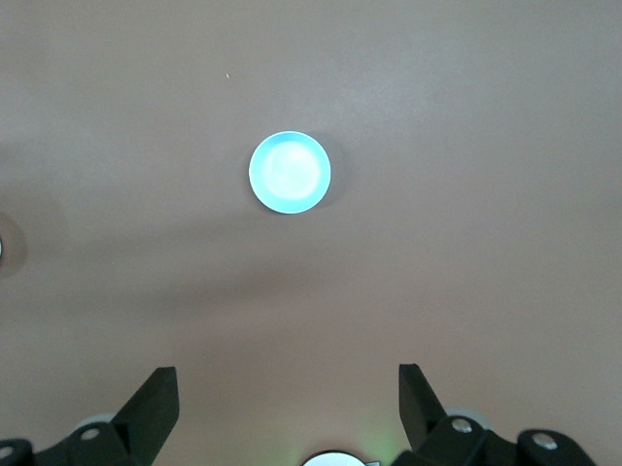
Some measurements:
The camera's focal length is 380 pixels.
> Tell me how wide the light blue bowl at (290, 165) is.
approximately 4.7 inches
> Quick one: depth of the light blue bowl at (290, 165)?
approximately 22.7 inches
